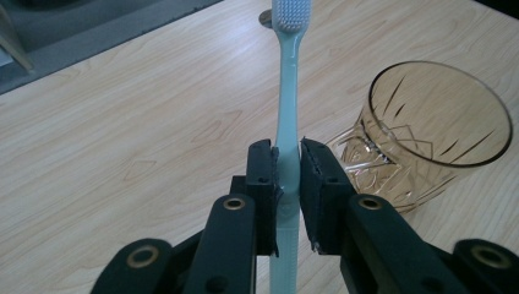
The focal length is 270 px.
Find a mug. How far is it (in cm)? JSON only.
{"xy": [422, 131], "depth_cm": 20.6}
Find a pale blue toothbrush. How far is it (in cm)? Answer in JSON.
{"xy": [285, 110], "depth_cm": 9.7}
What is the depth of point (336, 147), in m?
0.25
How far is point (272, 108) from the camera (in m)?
0.28
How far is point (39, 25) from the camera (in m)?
1.39
